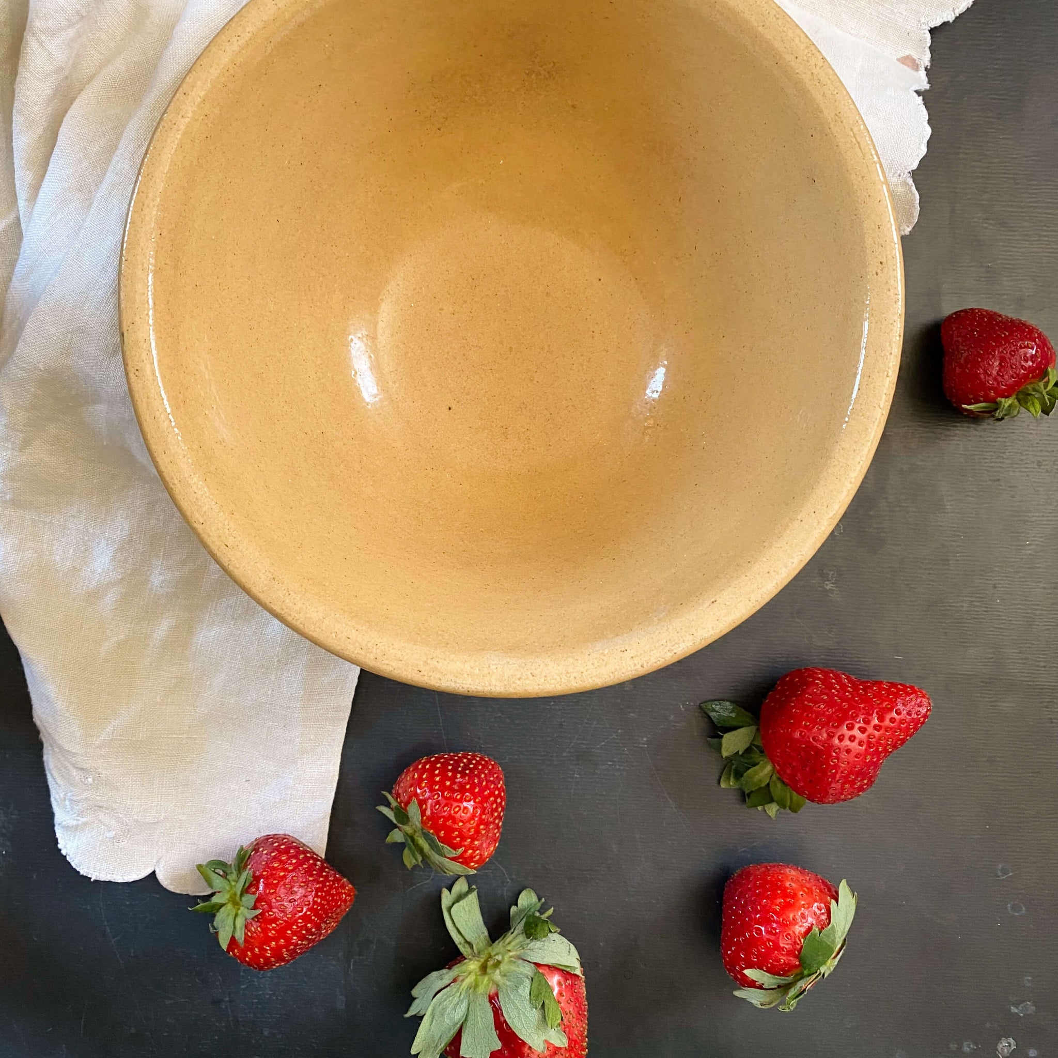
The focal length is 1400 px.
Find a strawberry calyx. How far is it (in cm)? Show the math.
Pixel: (810, 960)
Opposite edges: (761, 1007), (856, 897)
Size in pixels = √((856 − 761)² + (1007 − 897)²) = 145 px
True size ≈ 3.6 cm
Distance = focal length × true size / size in pixels = 1400 × 3.6 / 145 = 34.8 cm
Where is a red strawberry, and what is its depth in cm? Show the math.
Pixel: (816, 736)
Opposite edges: (727, 764), (930, 704)
Size in pixels = √((930 − 727)² + (764 − 704)²) = 212 px
True size ≈ 5.3 cm
Distance = focal length × true size / size in pixels = 1400 × 5.3 / 212 = 35.0 cm
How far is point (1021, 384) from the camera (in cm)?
35.3
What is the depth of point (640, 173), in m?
0.35
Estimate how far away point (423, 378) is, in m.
0.36
